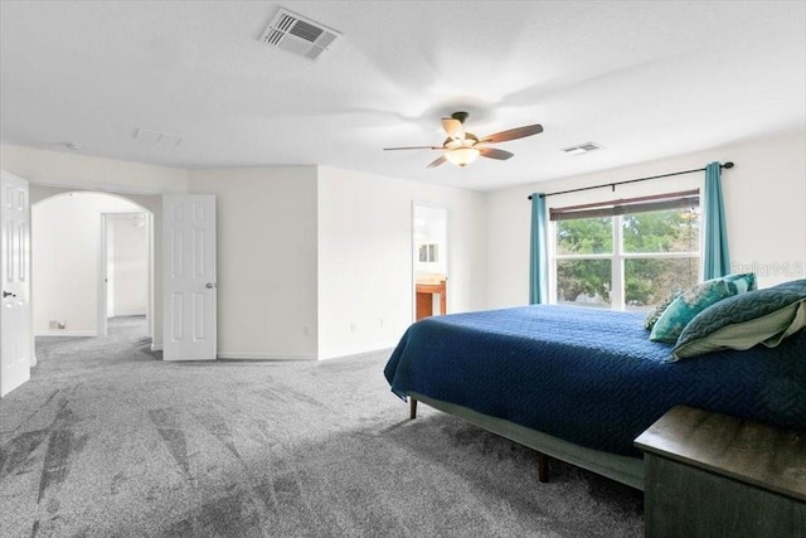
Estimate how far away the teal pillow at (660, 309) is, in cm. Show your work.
Edge pixels: (678, 291), (646, 330)
Actual size ≈ 29.6 cm
Apparent size = √((678 - 646)² + (330 - 291)²) = 50 px
Focal length ≈ 390 px
Distance from the camera = focal length × actual size / apparent size = 390 × 29.6 / 50 = 230.9 cm
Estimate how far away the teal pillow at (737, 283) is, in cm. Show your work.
Edge pixels: (727, 286), (756, 279)
Actual size ≈ 15.4 cm
Apparent size = √((756 - 727)² + (286 - 279)²) = 30 px
Distance from the camera = focal length × actual size / apparent size = 390 × 15.4 / 30 = 200.2 cm
